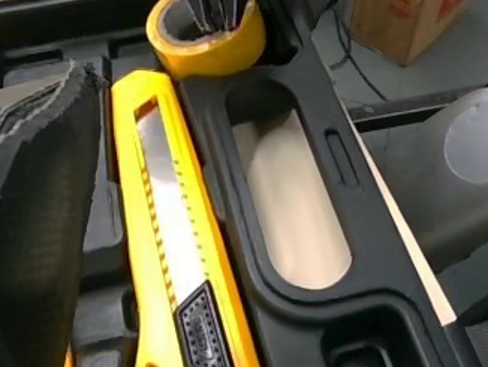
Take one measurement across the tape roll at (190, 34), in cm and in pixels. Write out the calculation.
Actual size ~ 4.5 cm
Opposite edges: (147, 34), (264, 34)
Apparent size = 264 - 147 = 117 px
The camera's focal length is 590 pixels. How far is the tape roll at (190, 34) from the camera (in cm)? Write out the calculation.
Depth = focal length * actual size / apparent size = 590 * 4.5 / 117 = 22.7 cm
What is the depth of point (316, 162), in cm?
20.8
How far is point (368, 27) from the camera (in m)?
1.299
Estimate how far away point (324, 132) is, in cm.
21.0
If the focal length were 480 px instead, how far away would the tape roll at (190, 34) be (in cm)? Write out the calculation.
Depth = focal length * actual size / apparent size = 480 * 4.5 / 117 = 18.5 cm
